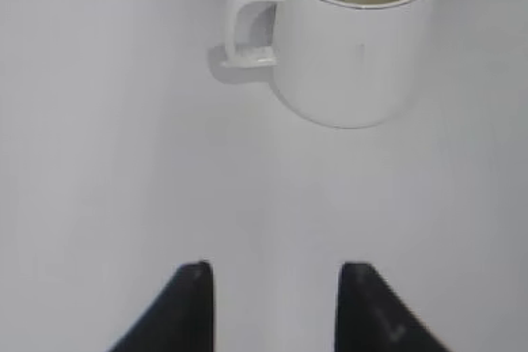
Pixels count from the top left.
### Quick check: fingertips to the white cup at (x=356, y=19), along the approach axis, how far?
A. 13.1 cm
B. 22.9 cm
B

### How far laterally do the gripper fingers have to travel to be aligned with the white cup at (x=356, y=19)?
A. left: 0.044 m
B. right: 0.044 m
B

